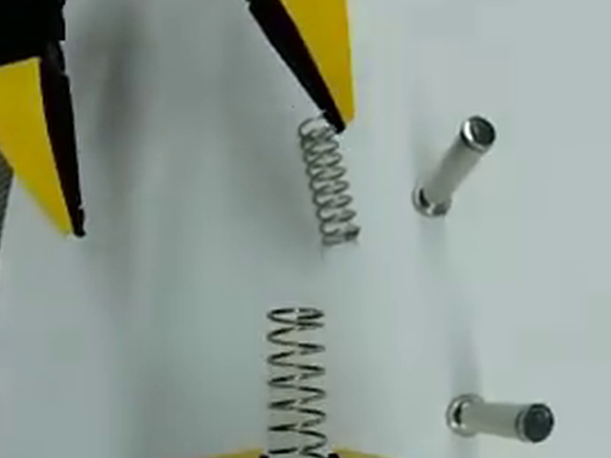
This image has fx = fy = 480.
The range from the camera to the point at (515, 286) is 187 millimeters.
The Euclidean distance from the point at (308, 185) to the point at (214, 369) measures 84 millimeters.
The depth gap between the point at (214, 369) and the farther point at (555, 214) is 28 millimeters.
From the lens, the point at (308, 185) is about 198 millimeters away.
The point at (468, 331) sits 180 millimeters from the camera.
From where the picture was taken, the point at (598, 389) is about 172 millimeters away.
Looking through the camera, the point at (454, 382) is about 172 millimeters away.
